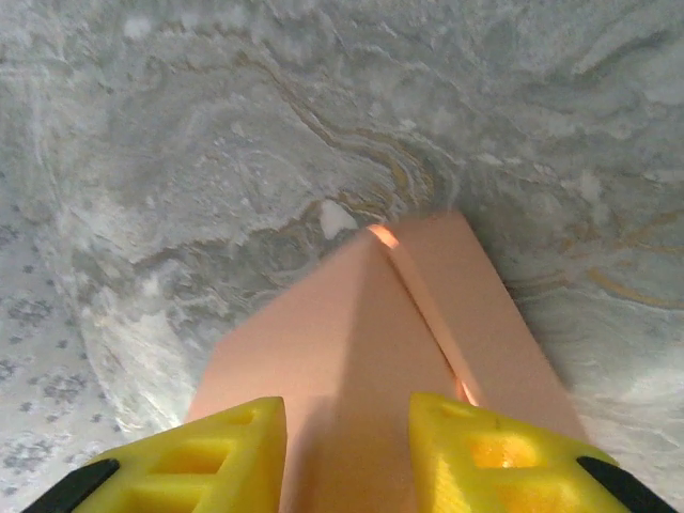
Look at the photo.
* **depth reading for the point at column 616, row 437:** 14.2 cm
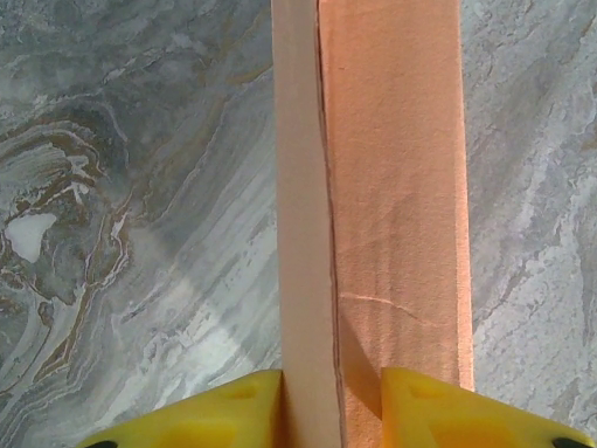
* **depth reading for the point at column 418, row 318:** 9.0 cm
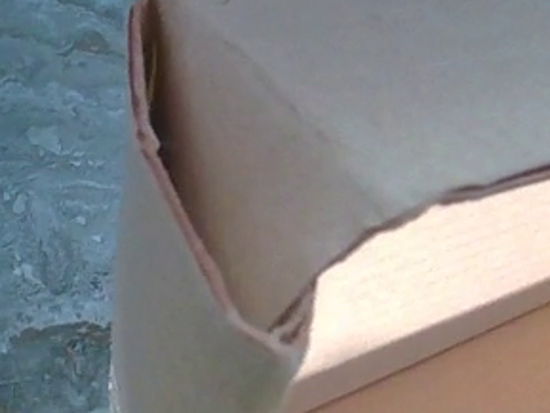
* **depth reading for the point at column 73, row 235:** 21.0 cm
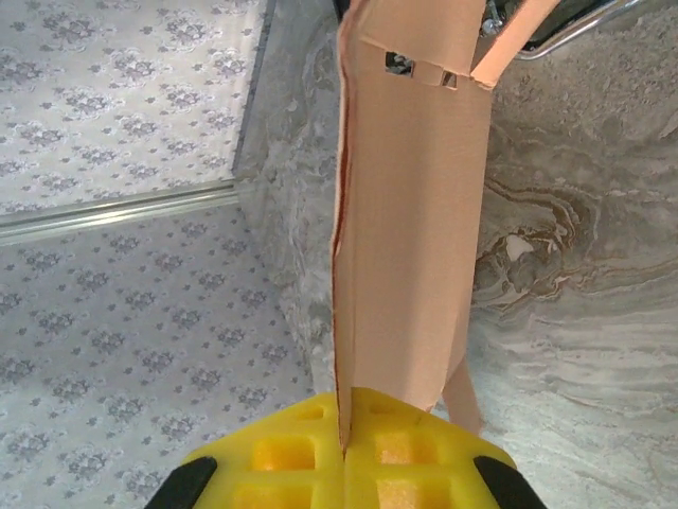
* **depth reading for the point at column 280, row 474:** 6.0 cm
